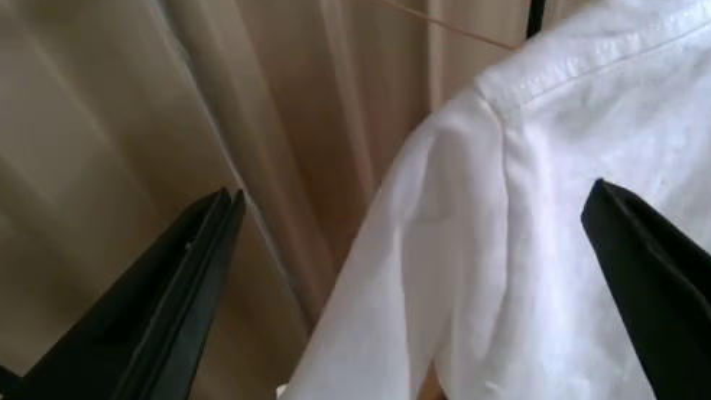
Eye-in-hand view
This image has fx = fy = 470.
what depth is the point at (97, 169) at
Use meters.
0.614 meters
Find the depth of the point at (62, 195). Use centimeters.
58.8 centimeters
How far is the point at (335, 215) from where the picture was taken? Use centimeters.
97.8 centimeters
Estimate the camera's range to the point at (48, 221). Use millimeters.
593 millimeters
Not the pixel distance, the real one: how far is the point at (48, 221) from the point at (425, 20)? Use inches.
24.4 inches
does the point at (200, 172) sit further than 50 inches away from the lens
no
